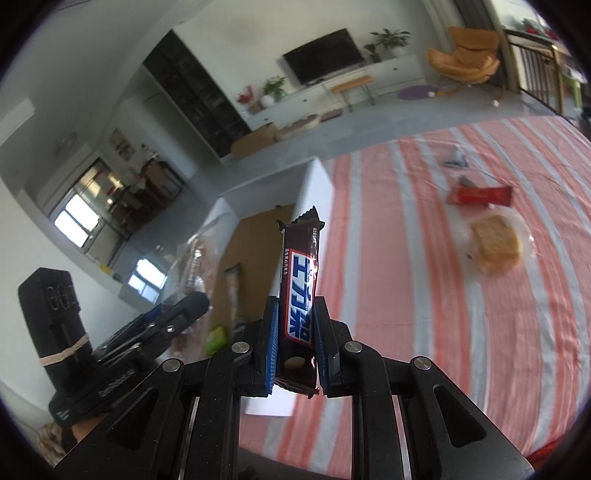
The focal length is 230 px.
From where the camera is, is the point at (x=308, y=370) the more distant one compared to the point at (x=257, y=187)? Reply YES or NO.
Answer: NO.
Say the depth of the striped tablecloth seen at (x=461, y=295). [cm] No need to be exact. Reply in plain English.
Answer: Maybe 24 cm.
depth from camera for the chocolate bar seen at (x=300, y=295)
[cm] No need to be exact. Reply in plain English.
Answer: About 10 cm from the camera.
